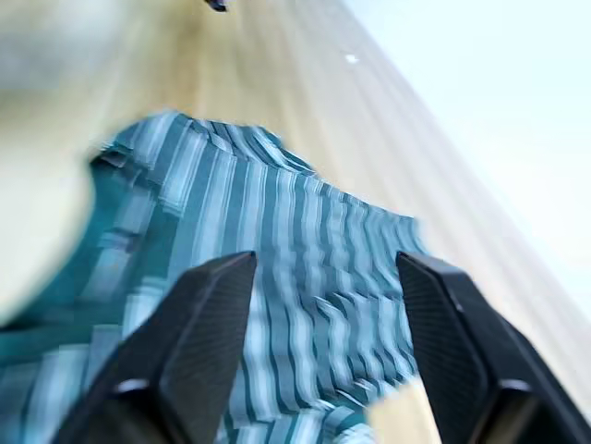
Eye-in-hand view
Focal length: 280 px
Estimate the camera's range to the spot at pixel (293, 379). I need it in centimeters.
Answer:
22.2 centimeters
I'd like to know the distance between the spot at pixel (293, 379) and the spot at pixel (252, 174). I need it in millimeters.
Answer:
216 millimeters
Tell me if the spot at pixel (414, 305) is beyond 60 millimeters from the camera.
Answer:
yes
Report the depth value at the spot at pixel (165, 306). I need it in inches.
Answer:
2.5 inches
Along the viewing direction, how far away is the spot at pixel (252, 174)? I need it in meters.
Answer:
0.322 meters
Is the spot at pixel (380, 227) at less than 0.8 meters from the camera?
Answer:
yes
